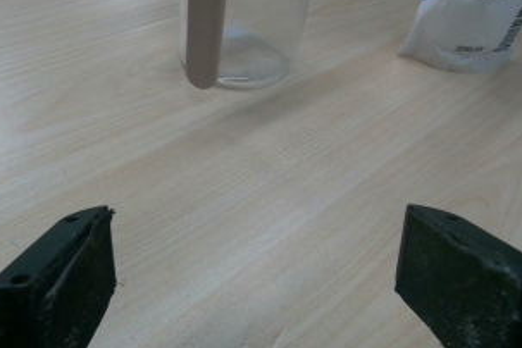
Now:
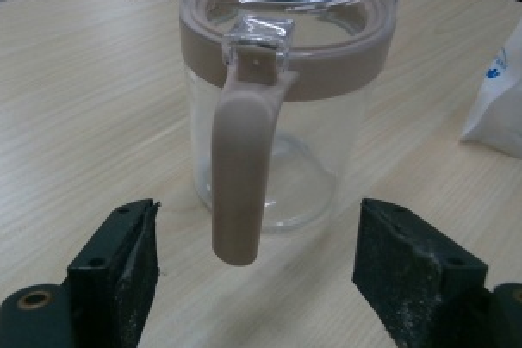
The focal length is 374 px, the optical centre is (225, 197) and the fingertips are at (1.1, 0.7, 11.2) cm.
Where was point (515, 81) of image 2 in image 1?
out of view
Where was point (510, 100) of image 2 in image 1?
[434, 15]
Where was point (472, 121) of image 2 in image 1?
[408, 36]
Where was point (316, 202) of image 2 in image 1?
[271, 76]
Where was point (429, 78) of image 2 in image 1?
[387, 13]
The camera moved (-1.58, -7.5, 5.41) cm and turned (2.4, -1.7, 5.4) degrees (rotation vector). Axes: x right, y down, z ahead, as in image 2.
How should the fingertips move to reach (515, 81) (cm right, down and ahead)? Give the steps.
Same point in image 1: out of view, so can't triangulate
Depth ≈ 19.7 cm
Right of the camera ≈ 15.5 cm
Down from the camera ≈ -6.2 cm
From the fingertips = (right, down, depth) - fingertips = (15.5, -6.2, 19.7) - (1.1, 0.7, 11.2) = (14.4, -6.9, 8.5) cm
Between the fingers? no
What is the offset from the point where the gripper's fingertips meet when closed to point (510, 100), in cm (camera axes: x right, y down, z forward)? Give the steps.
Same point in image 1: (434, 15)
Lens distortion: small
With the camera's turn undone = (434, 15) rotated by (-2.4, 1.7, -5.4) degrees = (427, 12)
Shift in y = 12 - 100 = -88 px
Pixels from centre = 12 - 197 = -185 px
Depth = (focal length · move down - pixels from centre · move ahead) / shift = (374 · (-7.5) - (-185) · 5.41) / (-88) = (-2805 - (-1000.85)) / (-88) = -1804.15 / (-88) = 20.5 cm
Right of the camera ≈ 15.8 cm
Down from the camera ≈ -5.4 cm
From the fingertips = (right, down, depth) - fingertips = (15.8, -5.4, 20.5) - (1.1, 0.7, 11.2) = (14.7, -6.1, 9.3) cm
Between the fingers? no
